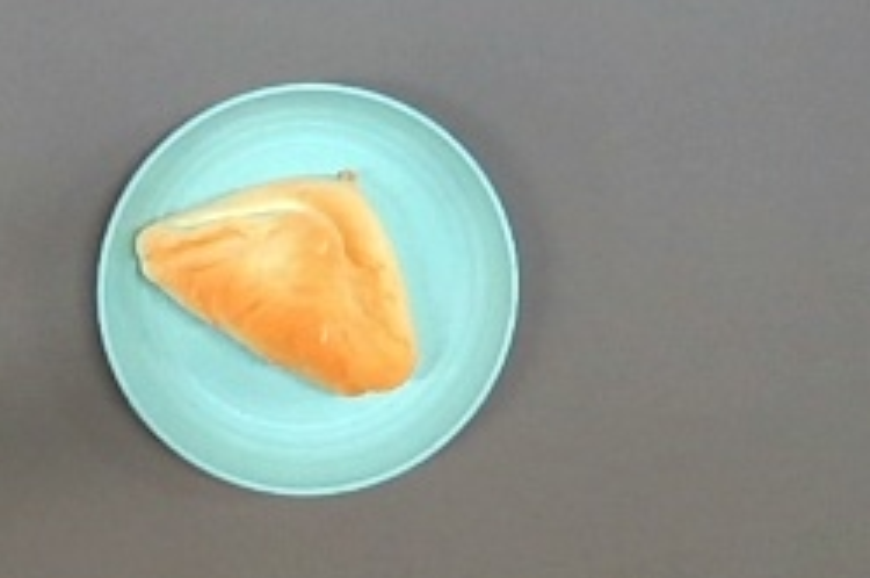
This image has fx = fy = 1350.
Query: If the triangular orange pastry slid sideways at a constant speed, which way, left or right, would get it out of the photo sooner?
Result: Left
Query: Would you advise leaving a bigger empty area for the green plate located at column 248, row 423 than for the triangular orange pastry on a desk?
Result: Yes
Query: If the green plate located at column 248, row 423 were tagged 'large' and the triangular orange pastry tagged 'small', would the tags be wrong?
Result: No
